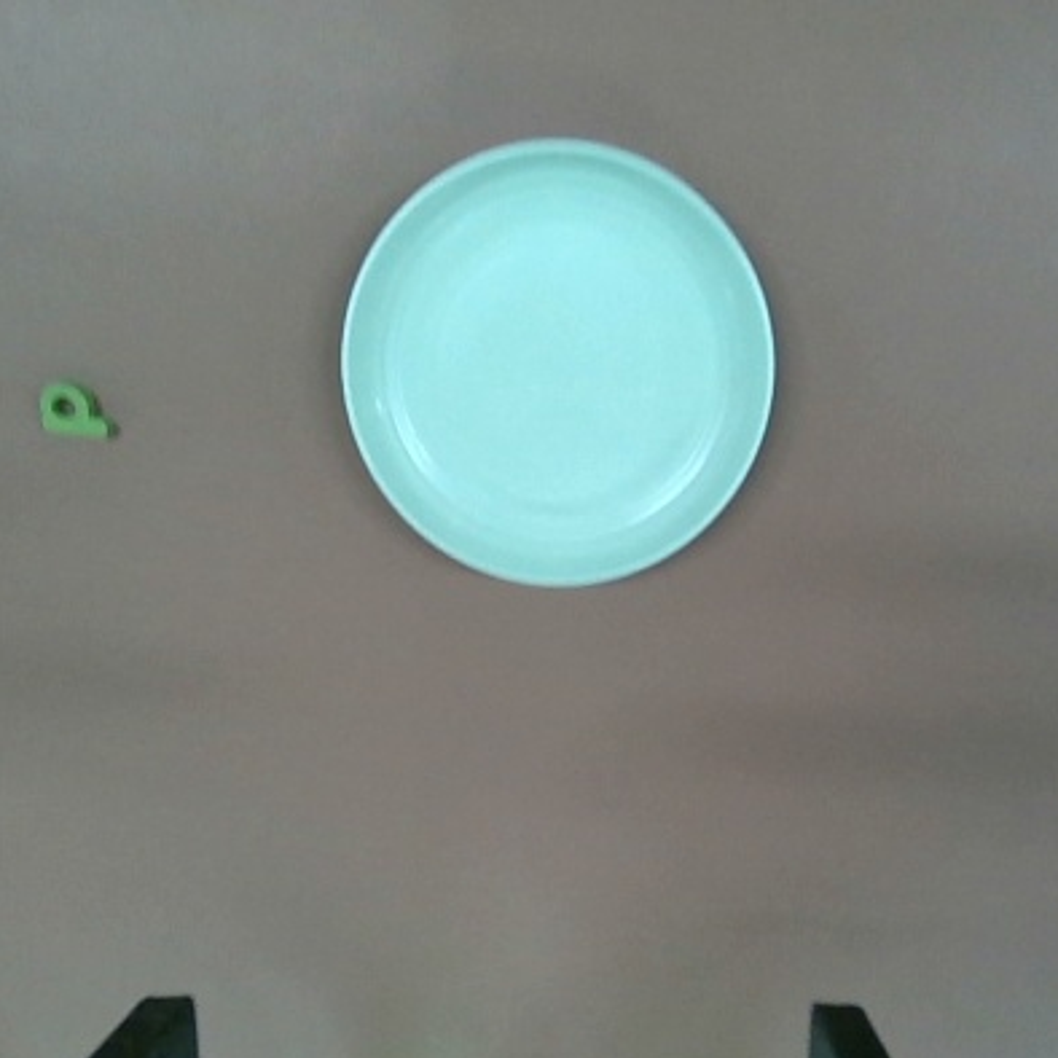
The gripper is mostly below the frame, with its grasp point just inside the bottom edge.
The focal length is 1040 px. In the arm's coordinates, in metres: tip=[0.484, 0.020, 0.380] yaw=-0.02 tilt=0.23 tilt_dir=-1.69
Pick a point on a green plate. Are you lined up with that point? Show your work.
Green plate: at (559, 361)
Going straight down, the gripper lands at: (568, 516)
Gap right in the image ≈ -0.003 m
Gap up in the image ≈ 0.075 m
Image right, in the arm's axes = (cos(yaw), sin(yaw)) = (cos(-0.02), sin(-0.02)) = (1.000, -0.020)
Image up, in the arm's axes = (-sin(yaw), cos(yaw)) = (0.020, 1.000)
Move = gap right × image right + gap up × image up = -0.003 × (1.000, -0.020) + 0.075 × (0.020, 1.000) = (-0.002, 0.075) m
Goal = tip + move = (0.484, 0.020) + (-0.002, 0.075) = (0.482, 0.095) m
Distance to move = √((-0.002)² + 0.075²) = 0.075 m
Lined up (within 0.02 m)? 0.075 ≥ 0.02, so no
